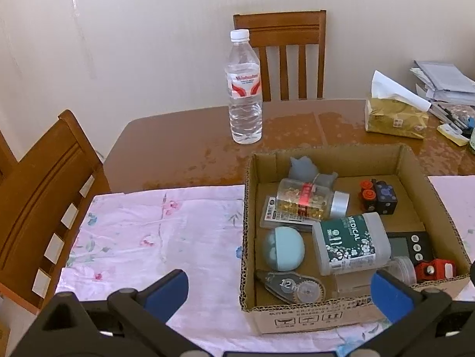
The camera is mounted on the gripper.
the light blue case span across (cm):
5.2
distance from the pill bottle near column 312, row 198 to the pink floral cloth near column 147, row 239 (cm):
25.2
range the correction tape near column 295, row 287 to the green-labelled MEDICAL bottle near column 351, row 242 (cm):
8.3
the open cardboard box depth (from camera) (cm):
43.5
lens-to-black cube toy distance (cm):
39.2
